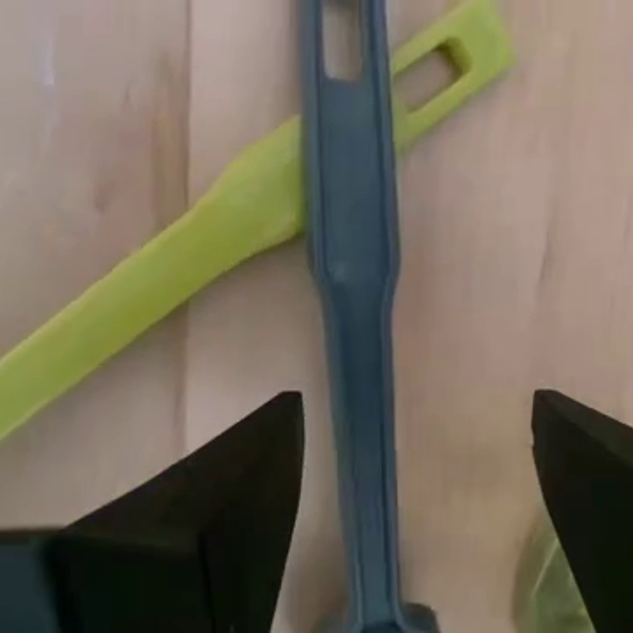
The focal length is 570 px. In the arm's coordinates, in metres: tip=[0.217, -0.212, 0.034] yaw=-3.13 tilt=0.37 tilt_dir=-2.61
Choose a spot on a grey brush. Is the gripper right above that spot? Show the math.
Grey brush: pixel (352, 264)
Where the gripper would land: (377, 385)
Gap right in the image ≈ -0.006 m
Gap up in the image ≈ 0.028 m
Image right, in the arm's axes = (cos(yaw), sin(yaw)) = (cos(-3.13), sin(-3.13)) = (-1.000, -0.012)
Image up, in the arm's axes = (-sin(yaw), cos(yaw)) = (0.012, -1.000)
Move = gap right × image right + gap up × image up = -0.006 × (-1.000, -0.012) + 0.028 × (0.012, -1.000) = (0.006, -0.028) m
Goal = tip + move = (0.217, -0.212) + (0.006, -0.028) = (0.223, -0.240) m
Distance to move = √(0.006² + (-0.028)²) = 0.029 m
Lined up (within 0.02 m)? 0.029 ≥ 0.02, so no
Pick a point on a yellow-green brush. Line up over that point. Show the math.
Yellow-green brush: pixel (120, 301)
Where the gripper would land: (377, 385)
Gap right in the image ≈ -0.055 m
Gap up in the image ≈ 0.022 m
Image right, in the arm's axes = (cos(yaw), sin(yaw)) = (cos(-3.13), sin(-3.13)) = (-1.000, -0.012)
Image up, in the arm's axes = (-sin(yaw), cos(yaw)) = (0.012, -1.000)
Move = gap right × image right + gap up × image up = -0.055 × (-1.000, -0.012) + 0.022 × (0.012, -1.000) = (0.055, -0.021) m
Goal = tip + move = (0.217, -0.212) + (0.055, -0.021) = (0.272, -0.233) m
Distance to move = √(0.055² + (-0.021)²) = 0.059 m
Lined up before moving (within 0.02 m)? 0.059 ≥ 0.02, so no
